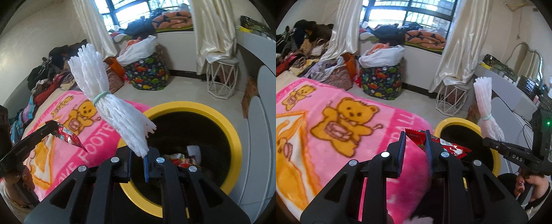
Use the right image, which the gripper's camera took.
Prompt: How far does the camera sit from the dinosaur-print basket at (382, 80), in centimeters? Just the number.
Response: 107.4

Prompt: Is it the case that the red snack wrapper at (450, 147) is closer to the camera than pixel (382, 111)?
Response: yes

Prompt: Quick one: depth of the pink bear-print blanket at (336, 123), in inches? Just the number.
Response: 9.9

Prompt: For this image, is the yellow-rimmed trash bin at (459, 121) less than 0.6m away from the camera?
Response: yes

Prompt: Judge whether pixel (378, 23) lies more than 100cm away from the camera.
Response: yes

